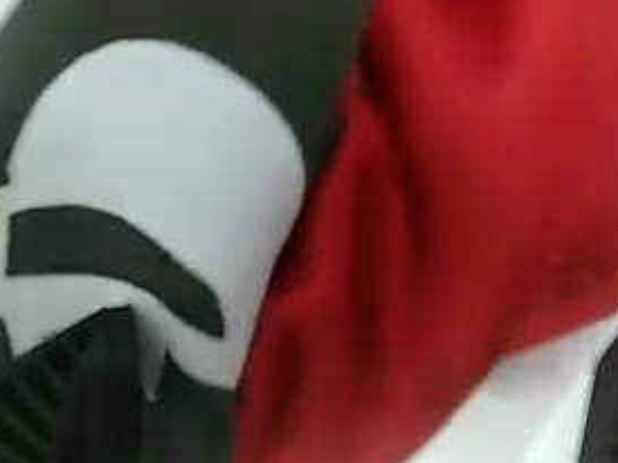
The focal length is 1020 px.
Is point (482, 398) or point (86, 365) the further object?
point (482, 398)

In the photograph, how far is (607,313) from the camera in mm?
173

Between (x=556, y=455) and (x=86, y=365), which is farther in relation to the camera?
(x=556, y=455)

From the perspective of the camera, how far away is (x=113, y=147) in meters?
0.15

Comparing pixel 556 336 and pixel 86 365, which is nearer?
pixel 86 365

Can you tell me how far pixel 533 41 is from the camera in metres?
0.15

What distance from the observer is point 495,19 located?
0.15m

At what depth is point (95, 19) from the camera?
0.506 ft

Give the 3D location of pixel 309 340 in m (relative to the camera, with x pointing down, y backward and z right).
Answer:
(0.018, -0.168, 0.000)

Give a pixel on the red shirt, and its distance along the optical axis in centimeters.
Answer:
[493,162], 15.6 centimeters

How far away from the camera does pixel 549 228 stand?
16.1 cm

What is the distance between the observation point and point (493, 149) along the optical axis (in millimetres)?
155

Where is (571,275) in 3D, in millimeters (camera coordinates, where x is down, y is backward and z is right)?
(7, -167, 40)

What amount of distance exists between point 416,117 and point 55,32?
0.06 m

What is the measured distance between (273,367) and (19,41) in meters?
0.07

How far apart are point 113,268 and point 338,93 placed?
1.72 inches

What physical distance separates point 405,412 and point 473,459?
1.7 centimetres

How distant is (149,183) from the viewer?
0.509 ft
